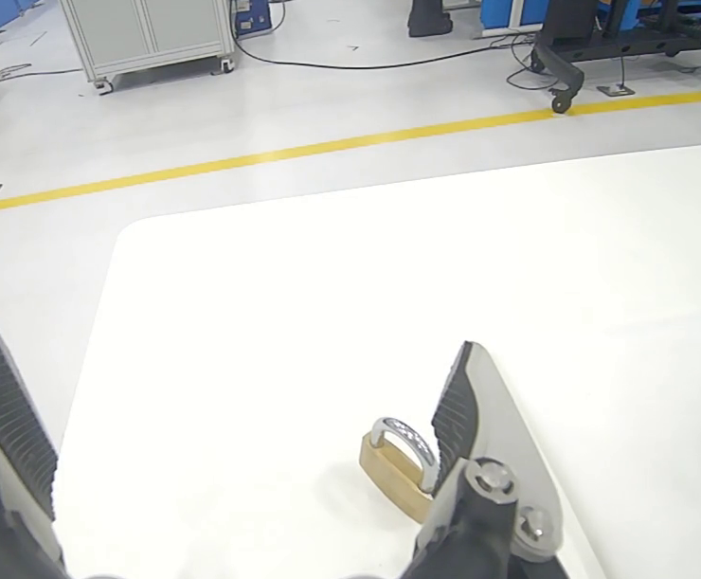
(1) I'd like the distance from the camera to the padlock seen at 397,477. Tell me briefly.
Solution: About 23.4 cm from the camera.
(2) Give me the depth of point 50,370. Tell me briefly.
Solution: Roughly 117.4 cm.
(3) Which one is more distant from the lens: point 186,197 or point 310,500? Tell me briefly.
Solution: Point 186,197 is further away.
